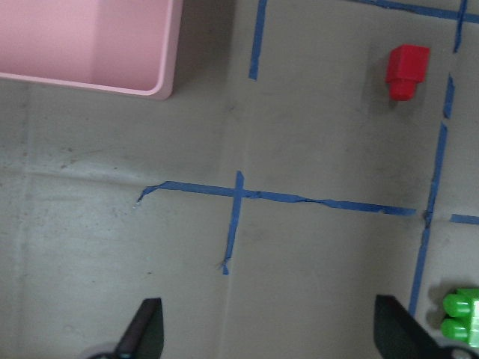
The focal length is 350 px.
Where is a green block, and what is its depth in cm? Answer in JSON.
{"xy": [459, 325], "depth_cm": 41.8}
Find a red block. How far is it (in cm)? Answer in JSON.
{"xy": [408, 59], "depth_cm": 37.9}
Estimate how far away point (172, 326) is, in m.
0.430
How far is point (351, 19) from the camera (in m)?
0.404
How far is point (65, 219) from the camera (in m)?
0.413
